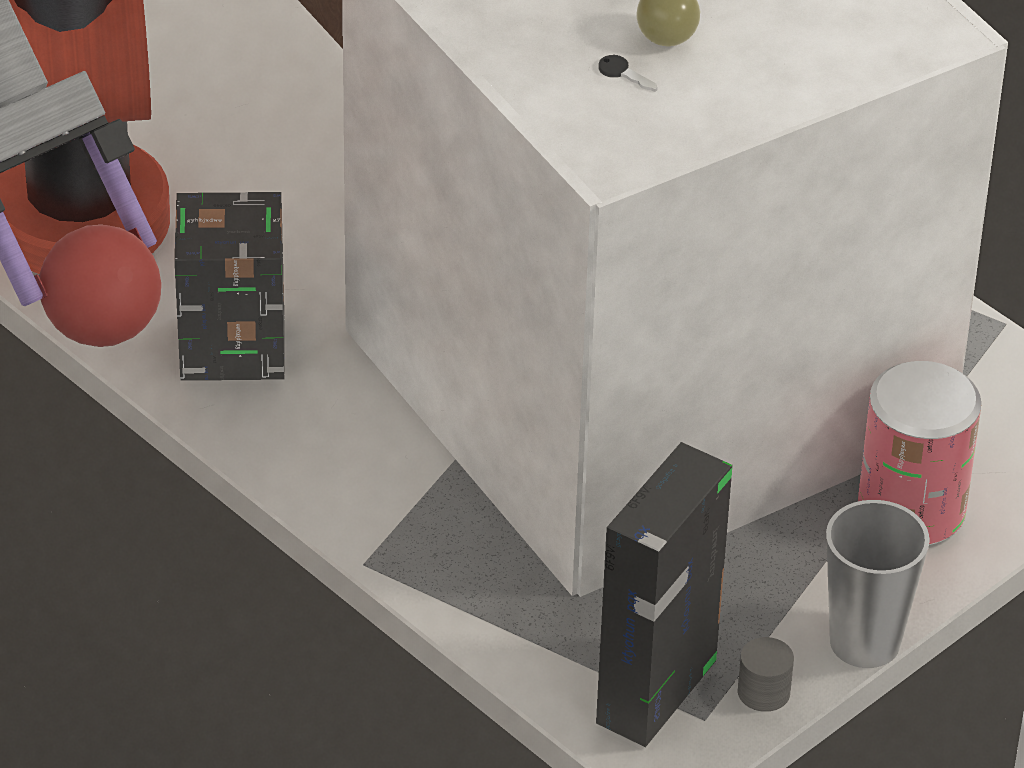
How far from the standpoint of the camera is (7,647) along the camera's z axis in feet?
12.458

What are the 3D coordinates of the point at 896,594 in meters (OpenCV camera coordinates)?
(0.247, 0.135, 2.558)

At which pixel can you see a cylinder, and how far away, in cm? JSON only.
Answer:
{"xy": [765, 674], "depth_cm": 256.1}

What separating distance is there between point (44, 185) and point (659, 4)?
0.558 metres

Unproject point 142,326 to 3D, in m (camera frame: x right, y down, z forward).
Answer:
(-0.234, -0.036, 2.524)

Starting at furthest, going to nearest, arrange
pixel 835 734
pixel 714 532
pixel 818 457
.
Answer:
1. pixel 835 734
2. pixel 818 457
3. pixel 714 532

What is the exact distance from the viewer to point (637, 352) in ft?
8.280

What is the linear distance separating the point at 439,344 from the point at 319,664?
1.140 metres

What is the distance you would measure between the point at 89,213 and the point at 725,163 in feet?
1.953

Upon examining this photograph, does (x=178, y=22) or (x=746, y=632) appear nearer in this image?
(x=746, y=632)

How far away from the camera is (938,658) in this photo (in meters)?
3.813

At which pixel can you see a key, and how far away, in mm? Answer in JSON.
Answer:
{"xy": [622, 69], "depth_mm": 2508}

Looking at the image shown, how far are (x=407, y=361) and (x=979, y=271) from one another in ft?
5.150

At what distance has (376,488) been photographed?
2724 mm

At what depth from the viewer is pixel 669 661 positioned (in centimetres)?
253.1

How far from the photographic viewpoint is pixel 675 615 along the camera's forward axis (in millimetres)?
2506

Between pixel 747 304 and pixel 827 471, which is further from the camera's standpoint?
pixel 827 471

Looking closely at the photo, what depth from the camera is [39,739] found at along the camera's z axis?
3714mm

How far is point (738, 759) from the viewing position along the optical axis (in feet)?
8.378
